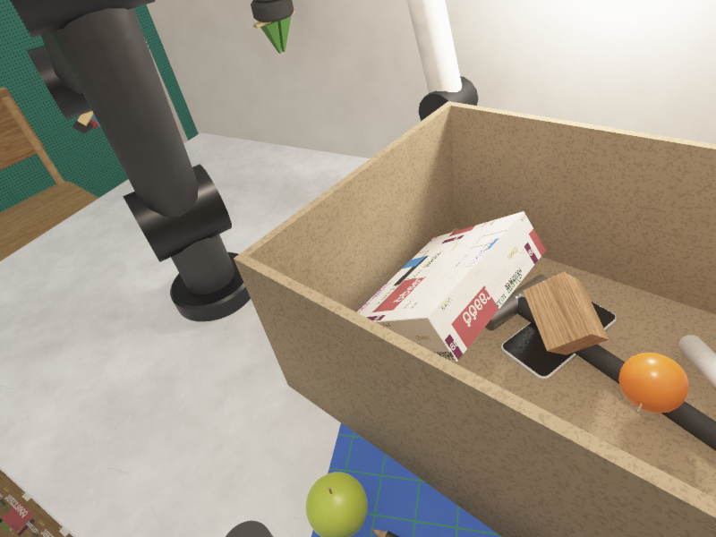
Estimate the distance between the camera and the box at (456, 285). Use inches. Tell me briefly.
The box at (456, 285) lies at roughly 20in from the camera.
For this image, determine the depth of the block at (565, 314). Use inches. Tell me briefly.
The depth of the block at (565, 314) is 21in.
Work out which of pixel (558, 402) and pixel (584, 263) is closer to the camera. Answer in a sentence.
Comparing pixel (558, 402) and pixel (584, 263), the smaller distance from the camera belongs to pixel (558, 402).
